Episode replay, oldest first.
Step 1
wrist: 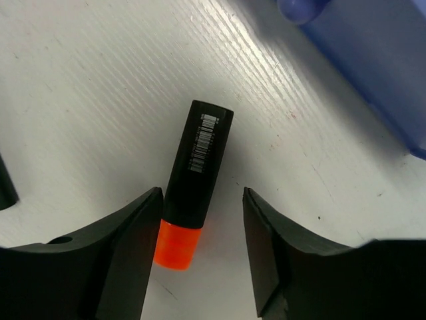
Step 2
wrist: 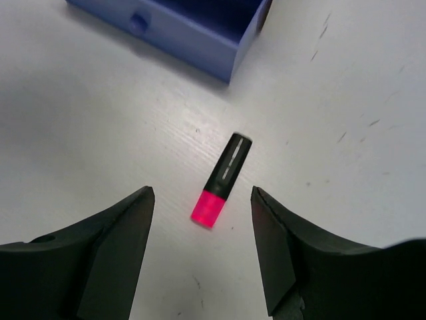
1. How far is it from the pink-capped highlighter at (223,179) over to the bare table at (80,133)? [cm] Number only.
16.8
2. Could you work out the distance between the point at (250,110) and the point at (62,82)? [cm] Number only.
21.9
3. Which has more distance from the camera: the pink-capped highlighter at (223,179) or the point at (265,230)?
pink-capped highlighter at (223,179)
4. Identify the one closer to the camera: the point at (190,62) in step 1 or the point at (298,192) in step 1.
point at (190,62) in step 1
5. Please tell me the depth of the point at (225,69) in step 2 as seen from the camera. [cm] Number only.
27.8
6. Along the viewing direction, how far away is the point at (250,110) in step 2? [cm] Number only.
30.1
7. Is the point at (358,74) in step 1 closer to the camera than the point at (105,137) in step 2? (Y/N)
Y
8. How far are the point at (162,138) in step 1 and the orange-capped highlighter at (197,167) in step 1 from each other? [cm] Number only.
2.9
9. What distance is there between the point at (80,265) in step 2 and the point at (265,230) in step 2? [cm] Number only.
7.5
